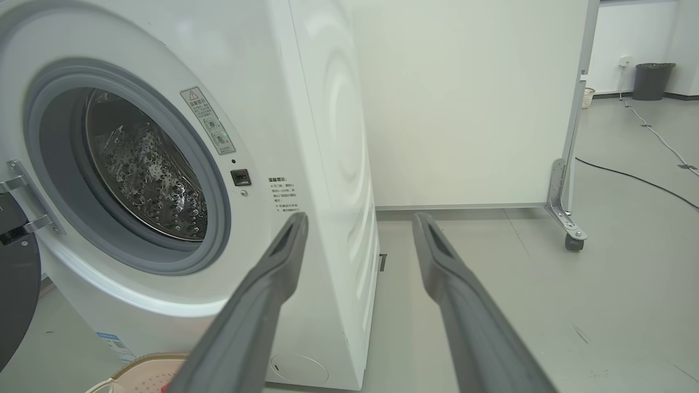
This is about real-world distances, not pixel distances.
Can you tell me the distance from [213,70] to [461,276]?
0.956 ft

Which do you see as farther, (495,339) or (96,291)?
(96,291)

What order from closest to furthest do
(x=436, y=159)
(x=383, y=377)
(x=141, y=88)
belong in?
(x=141, y=88)
(x=383, y=377)
(x=436, y=159)

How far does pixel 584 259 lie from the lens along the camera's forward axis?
733mm

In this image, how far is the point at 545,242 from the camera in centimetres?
81.9

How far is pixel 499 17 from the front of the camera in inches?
26.45

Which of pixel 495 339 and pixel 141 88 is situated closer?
pixel 495 339

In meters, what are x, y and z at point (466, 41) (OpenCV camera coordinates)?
(0.326, -0.470, 0.711)

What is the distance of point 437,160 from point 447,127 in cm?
10.6

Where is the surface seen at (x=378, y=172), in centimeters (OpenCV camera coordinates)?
(11.3, -15.2, 93.8)

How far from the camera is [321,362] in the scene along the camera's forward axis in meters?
0.477

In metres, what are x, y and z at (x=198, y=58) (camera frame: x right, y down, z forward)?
(-0.144, -0.154, 0.261)

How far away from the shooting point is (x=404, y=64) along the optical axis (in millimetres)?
766

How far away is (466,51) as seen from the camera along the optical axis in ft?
2.369

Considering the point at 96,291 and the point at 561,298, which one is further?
the point at 561,298

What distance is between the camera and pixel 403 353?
58.8 cm

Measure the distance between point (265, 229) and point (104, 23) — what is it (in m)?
0.274

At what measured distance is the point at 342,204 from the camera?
1.401 feet

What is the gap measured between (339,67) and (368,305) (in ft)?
1.637

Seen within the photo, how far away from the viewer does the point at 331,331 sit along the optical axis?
1.389 ft

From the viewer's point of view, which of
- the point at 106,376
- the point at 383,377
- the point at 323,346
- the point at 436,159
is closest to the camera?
the point at 323,346

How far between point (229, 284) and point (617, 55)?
357.8cm
